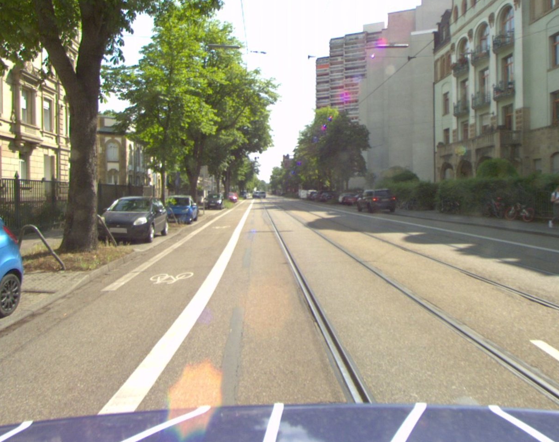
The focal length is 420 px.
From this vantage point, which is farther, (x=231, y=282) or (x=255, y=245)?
(x=255, y=245)

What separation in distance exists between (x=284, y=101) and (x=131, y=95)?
34.1ft

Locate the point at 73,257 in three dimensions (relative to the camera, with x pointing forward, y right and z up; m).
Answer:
(9.43, -4.58, -0.79)

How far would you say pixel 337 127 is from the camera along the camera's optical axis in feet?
185

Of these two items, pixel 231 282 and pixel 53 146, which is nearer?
pixel 231 282

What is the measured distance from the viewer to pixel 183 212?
2105cm

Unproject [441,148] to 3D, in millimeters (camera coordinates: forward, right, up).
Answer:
(36014, 14087, 6296)

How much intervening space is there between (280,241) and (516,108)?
22.6 m

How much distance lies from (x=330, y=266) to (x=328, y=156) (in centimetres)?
5112

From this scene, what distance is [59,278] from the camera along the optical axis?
26.7ft

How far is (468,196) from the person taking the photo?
23.4 m

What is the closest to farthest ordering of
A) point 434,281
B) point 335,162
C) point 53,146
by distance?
point 434,281 < point 53,146 < point 335,162

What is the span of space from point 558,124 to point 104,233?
84.7 feet

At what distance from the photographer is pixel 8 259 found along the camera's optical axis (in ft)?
19.0

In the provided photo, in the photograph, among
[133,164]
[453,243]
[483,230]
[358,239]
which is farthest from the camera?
[133,164]

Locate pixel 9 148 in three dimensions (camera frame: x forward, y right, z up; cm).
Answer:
(2369, -1535, 414)

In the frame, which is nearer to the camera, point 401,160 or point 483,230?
point 483,230

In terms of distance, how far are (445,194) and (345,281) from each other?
2094cm

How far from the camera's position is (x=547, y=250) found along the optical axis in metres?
11.5

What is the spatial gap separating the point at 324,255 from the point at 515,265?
14.1ft

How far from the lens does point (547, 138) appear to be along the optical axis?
2563cm

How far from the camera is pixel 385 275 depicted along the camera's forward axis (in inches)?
326

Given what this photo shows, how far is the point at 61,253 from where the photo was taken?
31.3 ft
